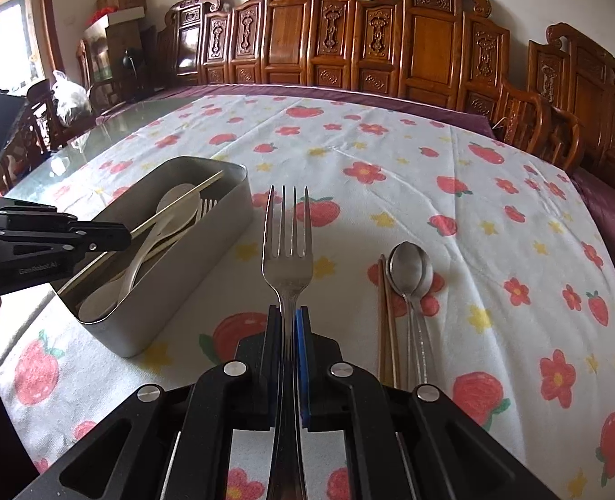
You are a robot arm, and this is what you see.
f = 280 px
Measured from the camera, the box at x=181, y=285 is 8 in away.
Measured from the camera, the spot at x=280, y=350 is 4 in away.
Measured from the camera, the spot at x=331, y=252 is 10 in away.
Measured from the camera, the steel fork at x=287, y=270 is 6 in away.
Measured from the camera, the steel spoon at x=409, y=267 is 9 in away.
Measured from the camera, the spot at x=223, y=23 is 45 in away.
